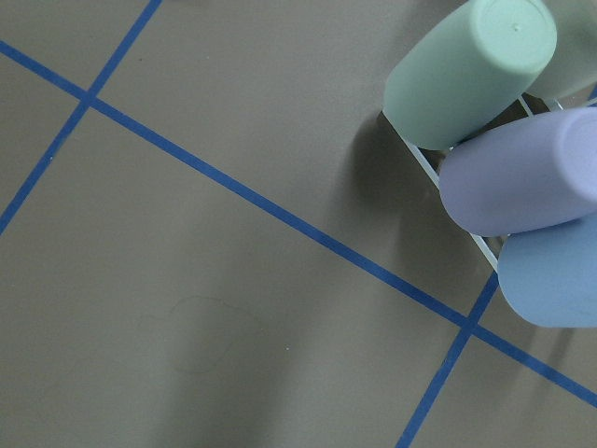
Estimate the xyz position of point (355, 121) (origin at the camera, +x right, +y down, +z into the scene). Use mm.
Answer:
(52, -92, 392)

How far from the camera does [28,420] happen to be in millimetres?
366

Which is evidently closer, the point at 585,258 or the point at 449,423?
the point at 585,258

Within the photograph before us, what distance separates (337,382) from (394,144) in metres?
0.21

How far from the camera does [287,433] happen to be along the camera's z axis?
0.36 m

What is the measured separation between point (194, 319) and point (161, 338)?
0.03 meters

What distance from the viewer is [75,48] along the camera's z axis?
40.4 cm

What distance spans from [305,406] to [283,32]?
0.34 meters

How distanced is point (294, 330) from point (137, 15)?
0.33 metres

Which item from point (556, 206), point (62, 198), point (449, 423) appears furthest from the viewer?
point (62, 198)

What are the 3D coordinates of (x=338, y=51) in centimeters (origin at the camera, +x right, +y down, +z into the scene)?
(3.7, -15.9, 40.0)

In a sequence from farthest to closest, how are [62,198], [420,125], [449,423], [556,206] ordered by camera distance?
[62,198]
[449,423]
[420,125]
[556,206]

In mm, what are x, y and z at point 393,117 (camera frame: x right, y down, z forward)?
(72, -80, 326)

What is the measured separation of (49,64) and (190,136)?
0.499 feet

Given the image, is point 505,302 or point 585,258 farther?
point 505,302

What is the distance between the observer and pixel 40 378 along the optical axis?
1.213 ft

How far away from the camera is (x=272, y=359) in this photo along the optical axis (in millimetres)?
369

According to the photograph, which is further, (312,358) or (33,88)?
(33,88)

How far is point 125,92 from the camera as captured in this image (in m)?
0.40

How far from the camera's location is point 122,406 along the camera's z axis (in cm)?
36.6

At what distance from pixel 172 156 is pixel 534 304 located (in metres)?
0.31

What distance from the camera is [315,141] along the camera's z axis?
1.281 ft

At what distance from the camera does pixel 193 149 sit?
0.39 metres
